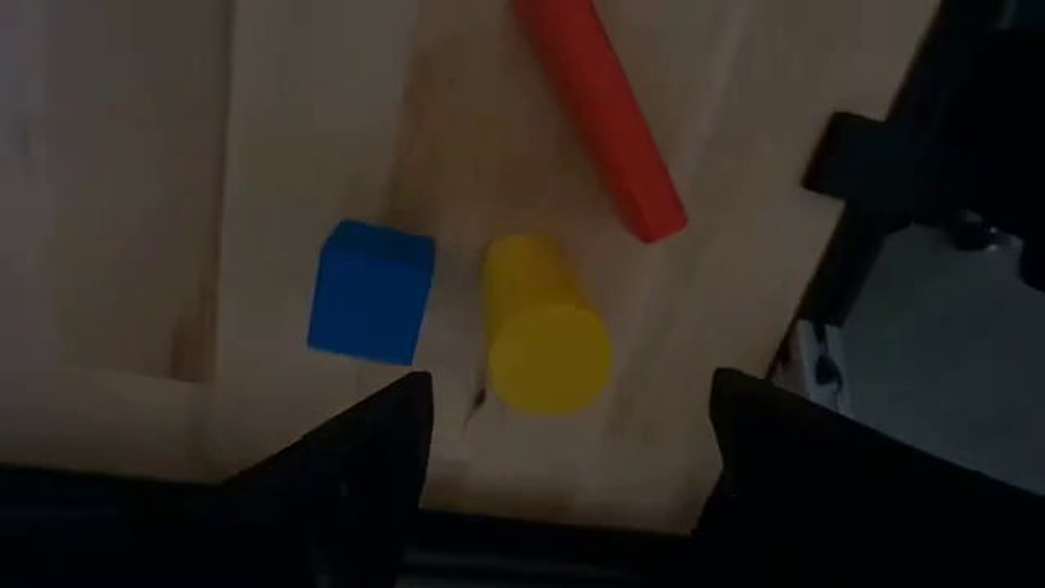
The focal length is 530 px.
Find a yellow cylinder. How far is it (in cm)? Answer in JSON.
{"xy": [549, 356], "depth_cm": 11.7}
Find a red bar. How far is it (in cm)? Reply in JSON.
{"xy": [600, 80], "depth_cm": 12.8}
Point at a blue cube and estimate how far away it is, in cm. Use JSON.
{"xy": [376, 260], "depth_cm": 13.6}
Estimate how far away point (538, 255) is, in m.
0.145
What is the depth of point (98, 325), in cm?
16.3
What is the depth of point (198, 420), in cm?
18.0
